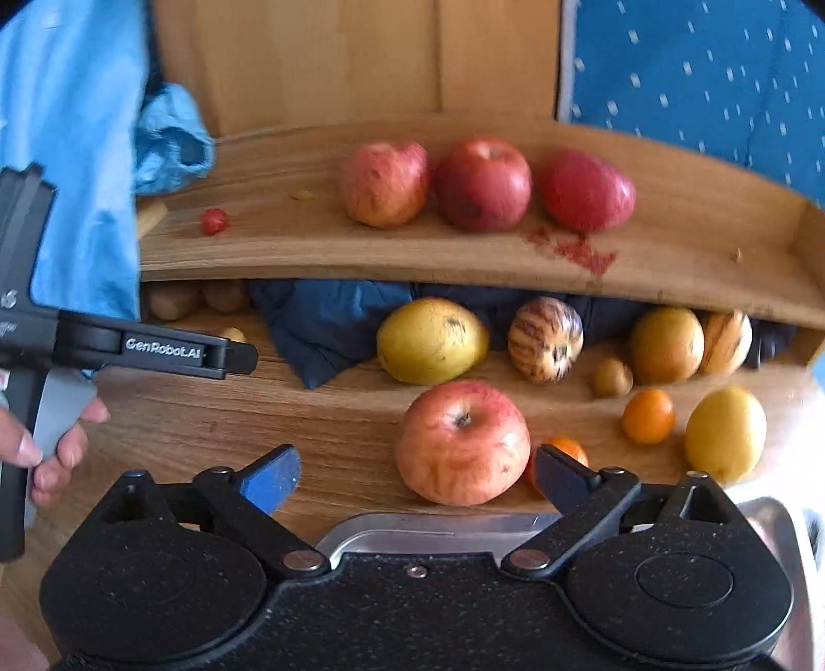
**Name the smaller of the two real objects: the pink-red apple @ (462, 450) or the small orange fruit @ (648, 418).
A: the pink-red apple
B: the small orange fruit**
B: the small orange fruit

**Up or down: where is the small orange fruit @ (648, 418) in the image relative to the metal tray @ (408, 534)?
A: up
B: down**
A: up

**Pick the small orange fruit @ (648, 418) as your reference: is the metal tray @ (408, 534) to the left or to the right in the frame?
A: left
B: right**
A: left

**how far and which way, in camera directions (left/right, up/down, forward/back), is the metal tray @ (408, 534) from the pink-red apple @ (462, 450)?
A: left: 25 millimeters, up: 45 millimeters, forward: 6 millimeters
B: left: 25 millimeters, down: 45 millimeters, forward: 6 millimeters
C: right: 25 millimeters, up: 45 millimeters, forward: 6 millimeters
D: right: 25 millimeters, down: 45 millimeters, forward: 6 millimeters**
B: left: 25 millimeters, down: 45 millimeters, forward: 6 millimeters

